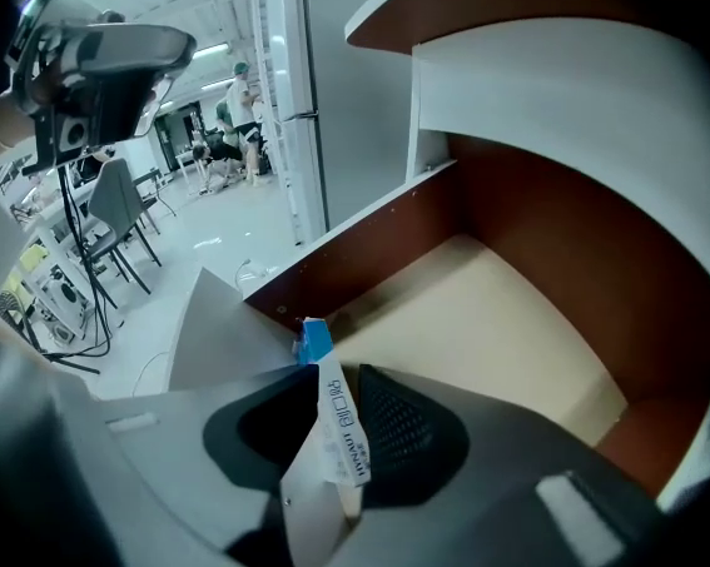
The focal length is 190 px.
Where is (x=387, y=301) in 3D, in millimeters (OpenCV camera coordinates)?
(40, 22, 231)

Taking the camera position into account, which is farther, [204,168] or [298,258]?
[204,168]

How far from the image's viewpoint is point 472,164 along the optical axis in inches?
5.71

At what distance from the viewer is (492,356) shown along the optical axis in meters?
0.150

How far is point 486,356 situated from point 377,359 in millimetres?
108

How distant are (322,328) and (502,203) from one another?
20.8cm

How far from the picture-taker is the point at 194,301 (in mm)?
131

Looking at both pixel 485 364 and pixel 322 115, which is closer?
pixel 485 364

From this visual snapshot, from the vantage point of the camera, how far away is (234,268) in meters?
1.445

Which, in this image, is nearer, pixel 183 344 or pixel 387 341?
pixel 183 344

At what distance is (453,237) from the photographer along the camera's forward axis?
0.233 metres

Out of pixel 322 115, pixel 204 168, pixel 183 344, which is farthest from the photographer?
pixel 204 168

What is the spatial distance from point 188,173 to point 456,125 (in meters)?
5.476

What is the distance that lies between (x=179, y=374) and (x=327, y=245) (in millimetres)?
161

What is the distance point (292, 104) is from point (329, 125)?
111mm

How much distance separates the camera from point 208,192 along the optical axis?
2.508 m

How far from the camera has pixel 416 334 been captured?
0.194 m

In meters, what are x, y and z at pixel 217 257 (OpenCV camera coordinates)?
(-1.333, -0.247, 1.544)

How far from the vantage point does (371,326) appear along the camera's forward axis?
223mm

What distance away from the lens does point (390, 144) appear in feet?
1.608

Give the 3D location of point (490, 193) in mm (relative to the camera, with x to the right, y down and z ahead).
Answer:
(130, -83, 149)

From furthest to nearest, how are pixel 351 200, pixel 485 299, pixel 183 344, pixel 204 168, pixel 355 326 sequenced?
1. pixel 204 168
2. pixel 351 200
3. pixel 355 326
4. pixel 485 299
5. pixel 183 344
